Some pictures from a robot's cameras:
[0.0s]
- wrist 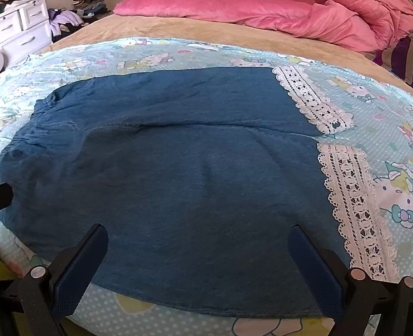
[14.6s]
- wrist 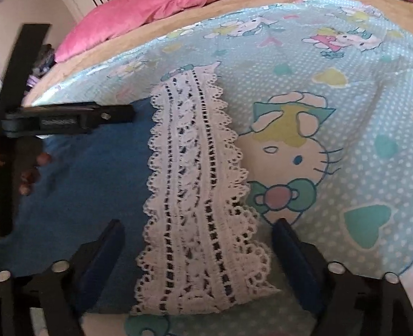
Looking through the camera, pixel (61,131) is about 15 centimeters away.
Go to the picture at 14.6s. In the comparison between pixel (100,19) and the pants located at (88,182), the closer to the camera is the pants located at (88,182).
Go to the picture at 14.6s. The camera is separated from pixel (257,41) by 26 centimeters.
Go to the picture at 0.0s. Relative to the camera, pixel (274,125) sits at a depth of 27 centimeters.
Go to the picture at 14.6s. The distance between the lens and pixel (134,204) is 14 centimeters.
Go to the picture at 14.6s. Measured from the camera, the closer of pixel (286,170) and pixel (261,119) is pixel (286,170).
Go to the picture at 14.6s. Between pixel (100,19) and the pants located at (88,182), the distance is 109 centimeters.
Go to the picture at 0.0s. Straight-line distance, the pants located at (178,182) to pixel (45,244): 15 centimeters.
